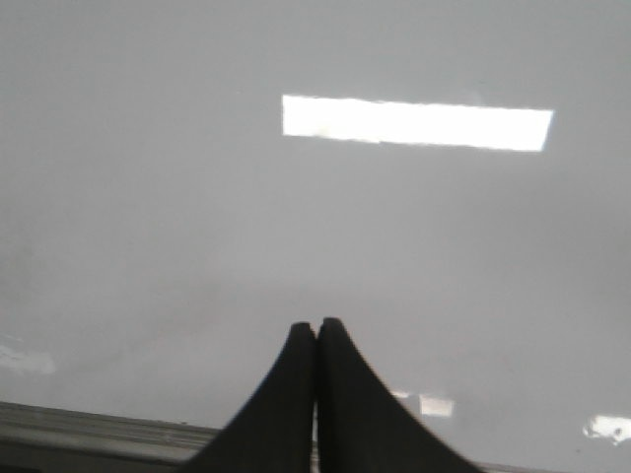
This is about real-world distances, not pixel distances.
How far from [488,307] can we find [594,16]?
19.1 centimetres

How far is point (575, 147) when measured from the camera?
11.11 inches

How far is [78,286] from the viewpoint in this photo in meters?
0.28

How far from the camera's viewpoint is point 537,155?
0.28 meters

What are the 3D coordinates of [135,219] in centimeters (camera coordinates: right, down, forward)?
(-11.0, -0.4, 29.1)

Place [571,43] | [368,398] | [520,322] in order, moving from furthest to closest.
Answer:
[571,43]
[520,322]
[368,398]

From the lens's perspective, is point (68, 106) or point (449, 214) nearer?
point (449, 214)

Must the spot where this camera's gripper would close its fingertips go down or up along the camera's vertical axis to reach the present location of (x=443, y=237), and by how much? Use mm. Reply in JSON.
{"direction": "up", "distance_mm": 25}

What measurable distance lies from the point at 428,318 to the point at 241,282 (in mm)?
108

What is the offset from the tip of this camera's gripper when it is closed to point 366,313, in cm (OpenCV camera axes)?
(2.5, 1.7, 15.2)

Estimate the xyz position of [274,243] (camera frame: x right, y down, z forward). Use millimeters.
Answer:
(-26, 10, 282)

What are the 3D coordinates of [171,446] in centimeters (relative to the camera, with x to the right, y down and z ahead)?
(-7.8, 11.6, 25.7)

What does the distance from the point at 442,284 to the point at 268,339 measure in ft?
0.33

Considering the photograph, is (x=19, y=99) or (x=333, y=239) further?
(x=19, y=99)

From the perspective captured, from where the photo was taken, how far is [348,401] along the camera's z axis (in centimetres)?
7.9

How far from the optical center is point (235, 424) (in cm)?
7.3

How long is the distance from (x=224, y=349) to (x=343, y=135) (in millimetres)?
143

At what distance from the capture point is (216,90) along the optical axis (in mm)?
304

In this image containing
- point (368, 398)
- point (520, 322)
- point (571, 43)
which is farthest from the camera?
point (571, 43)

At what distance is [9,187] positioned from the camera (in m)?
0.30

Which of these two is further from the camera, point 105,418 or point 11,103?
point 11,103

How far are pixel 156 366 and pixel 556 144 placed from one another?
0.858ft

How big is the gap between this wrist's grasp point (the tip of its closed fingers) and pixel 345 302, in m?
0.15

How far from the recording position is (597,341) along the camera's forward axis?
0.26 meters

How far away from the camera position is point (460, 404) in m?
0.26

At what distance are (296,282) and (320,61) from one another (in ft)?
0.45

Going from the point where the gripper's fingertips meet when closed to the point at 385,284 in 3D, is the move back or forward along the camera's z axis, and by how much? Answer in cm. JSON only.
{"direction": "forward", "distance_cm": 15.5}
